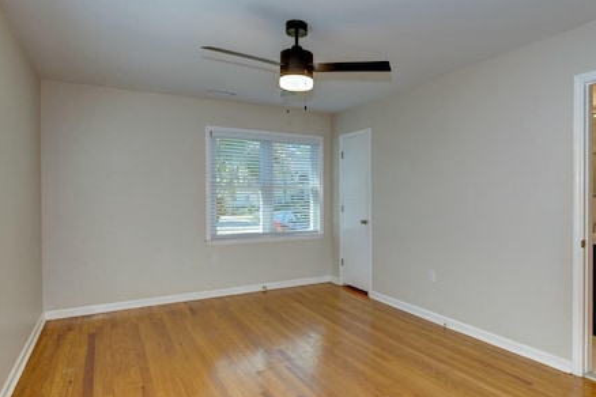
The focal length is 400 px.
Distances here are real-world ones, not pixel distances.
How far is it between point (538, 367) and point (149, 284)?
4031 mm

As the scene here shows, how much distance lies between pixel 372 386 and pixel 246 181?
3.26 metres

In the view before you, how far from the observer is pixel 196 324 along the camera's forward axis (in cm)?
405

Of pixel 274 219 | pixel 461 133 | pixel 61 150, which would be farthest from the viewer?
pixel 274 219

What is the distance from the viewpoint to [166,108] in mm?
4852

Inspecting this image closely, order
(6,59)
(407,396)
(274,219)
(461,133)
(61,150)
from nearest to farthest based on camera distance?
(407,396) < (6,59) < (461,133) < (61,150) < (274,219)

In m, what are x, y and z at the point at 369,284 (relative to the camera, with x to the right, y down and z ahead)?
(0.92, 1.09, 4.92)

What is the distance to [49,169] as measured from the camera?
4.41m

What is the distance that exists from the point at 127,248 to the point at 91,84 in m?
1.79

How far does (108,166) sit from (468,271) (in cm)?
392

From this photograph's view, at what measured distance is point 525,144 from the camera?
9.71ft

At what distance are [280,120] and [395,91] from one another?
169 centimetres

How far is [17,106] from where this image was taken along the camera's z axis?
3.24 meters

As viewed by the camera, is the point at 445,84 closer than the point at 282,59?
No

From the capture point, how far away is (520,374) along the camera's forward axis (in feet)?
8.68

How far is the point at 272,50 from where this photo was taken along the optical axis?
3305 mm

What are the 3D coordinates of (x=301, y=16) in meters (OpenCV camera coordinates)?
(0.04, -1.20, 2.66)

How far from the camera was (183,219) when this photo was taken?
494cm

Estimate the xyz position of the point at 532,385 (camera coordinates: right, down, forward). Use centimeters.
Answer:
(157, 125, 248)

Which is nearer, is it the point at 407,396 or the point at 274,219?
the point at 407,396

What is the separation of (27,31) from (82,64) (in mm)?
688

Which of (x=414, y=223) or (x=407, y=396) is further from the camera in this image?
(x=414, y=223)

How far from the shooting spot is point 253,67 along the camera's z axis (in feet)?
12.2
